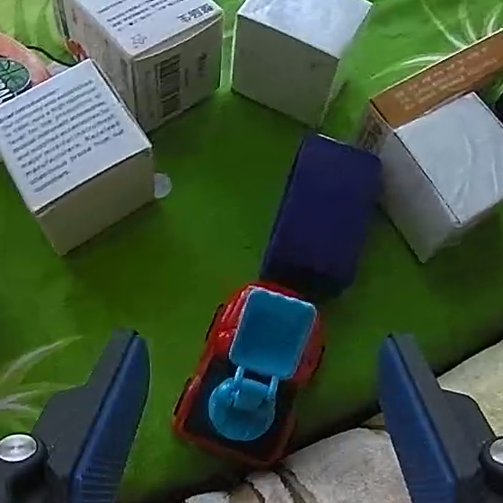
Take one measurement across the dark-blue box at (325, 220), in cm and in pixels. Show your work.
Physical span ≈ 3.0 cm
Edges: (280, 206), (369, 235)
Apparent span = √((369 - 280)² + (235 - 206)²) = 94 px
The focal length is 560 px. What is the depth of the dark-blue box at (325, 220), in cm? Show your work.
Distance = focal length × physical span / apparent span = 560 × 3.0 / 94 = 17.9 cm
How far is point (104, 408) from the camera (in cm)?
9.1
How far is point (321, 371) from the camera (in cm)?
17.7
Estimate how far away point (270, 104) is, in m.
0.217
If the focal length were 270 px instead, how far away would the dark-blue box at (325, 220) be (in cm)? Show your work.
Distance = focal length × physical span / apparent span = 270 × 3.0 / 94 = 8.6 cm
